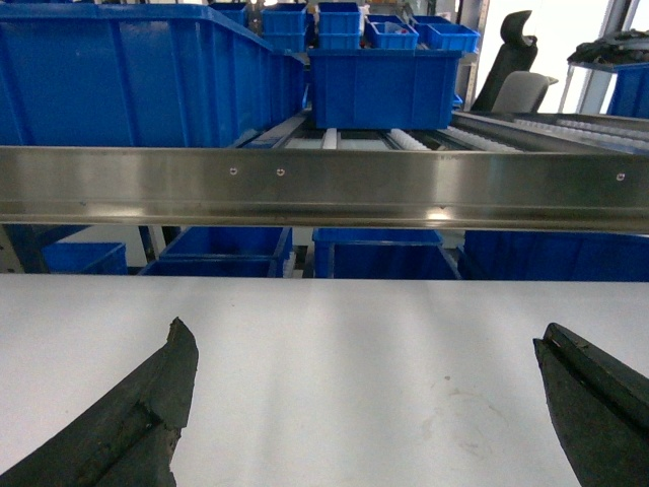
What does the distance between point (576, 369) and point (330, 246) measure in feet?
3.773

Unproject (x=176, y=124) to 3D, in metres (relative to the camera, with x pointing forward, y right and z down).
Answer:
(0.486, -0.188, -0.153)

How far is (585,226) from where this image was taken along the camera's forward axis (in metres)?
0.538

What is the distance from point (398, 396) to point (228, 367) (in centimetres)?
18.0

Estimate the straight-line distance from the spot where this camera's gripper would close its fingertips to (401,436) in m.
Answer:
0.309

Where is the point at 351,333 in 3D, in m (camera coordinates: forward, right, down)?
(0.491, 0.019, 0.096)

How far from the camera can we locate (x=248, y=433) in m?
0.369

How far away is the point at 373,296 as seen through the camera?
55.3 centimetres

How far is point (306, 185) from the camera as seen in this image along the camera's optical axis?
20.06 inches

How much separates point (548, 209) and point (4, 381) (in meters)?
0.655

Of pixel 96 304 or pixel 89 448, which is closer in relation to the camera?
pixel 89 448

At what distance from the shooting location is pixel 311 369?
0.438 meters

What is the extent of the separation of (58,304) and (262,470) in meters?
0.374

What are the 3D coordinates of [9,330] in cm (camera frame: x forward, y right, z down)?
(49.1, -39.2, 9.3)

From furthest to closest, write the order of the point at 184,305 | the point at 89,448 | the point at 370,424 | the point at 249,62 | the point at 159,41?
the point at 249,62 → the point at 184,305 → the point at 159,41 → the point at 370,424 → the point at 89,448

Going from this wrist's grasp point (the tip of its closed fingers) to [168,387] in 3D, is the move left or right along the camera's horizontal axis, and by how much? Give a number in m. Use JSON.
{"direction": "left", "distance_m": 0.045}

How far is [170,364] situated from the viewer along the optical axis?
8.9cm

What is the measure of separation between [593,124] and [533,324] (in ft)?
3.220

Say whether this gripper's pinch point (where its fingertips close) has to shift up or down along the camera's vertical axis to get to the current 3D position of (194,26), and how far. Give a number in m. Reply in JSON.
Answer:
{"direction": "up", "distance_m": 0.269}

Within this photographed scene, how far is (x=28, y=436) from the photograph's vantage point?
1.201ft

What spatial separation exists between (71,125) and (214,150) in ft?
0.590

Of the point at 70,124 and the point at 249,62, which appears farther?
the point at 249,62

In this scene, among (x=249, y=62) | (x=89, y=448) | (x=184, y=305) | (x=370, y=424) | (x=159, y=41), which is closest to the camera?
(x=89, y=448)

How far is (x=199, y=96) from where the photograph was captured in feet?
1.561

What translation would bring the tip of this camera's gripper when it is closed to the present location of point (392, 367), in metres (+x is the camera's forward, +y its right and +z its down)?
(0.343, 0.054, 0.101)

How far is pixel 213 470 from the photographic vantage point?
1.109 feet

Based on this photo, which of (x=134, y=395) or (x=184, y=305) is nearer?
(x=134, y=395)
